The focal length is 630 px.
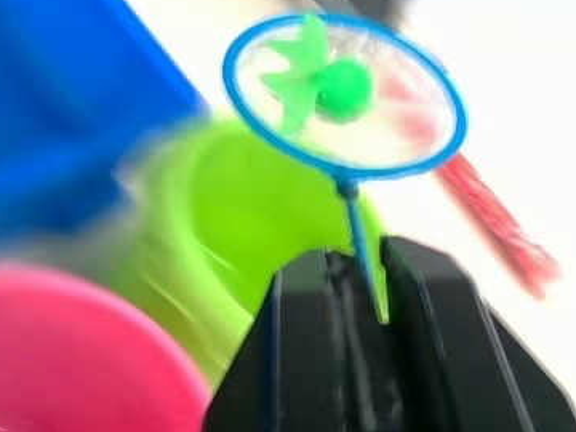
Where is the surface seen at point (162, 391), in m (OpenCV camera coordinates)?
(-0.037, 0.051, 0.184)

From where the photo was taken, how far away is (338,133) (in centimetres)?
17.7

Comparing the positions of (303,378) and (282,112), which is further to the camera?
(282,112)

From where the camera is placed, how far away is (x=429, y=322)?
0.217ft

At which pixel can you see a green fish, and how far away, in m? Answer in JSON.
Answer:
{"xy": [324, 88], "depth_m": 0.181}

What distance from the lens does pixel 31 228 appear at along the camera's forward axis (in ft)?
0.789

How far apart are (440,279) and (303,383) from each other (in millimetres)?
22

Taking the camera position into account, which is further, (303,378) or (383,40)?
(383,40)

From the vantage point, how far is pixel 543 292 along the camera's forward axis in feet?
1.449

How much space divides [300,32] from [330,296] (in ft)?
0.436

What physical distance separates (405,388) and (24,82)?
0.928 feet

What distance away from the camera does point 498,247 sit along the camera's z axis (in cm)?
43.9

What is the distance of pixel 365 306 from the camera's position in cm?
7.5

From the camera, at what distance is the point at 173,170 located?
0.237m

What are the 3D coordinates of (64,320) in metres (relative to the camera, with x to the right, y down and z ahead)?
(-0.067, 0.031, 0.189)

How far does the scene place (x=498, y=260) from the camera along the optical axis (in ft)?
1.415

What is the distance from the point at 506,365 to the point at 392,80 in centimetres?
14.6

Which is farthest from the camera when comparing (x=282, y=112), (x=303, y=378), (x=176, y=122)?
(x=176, y=122)
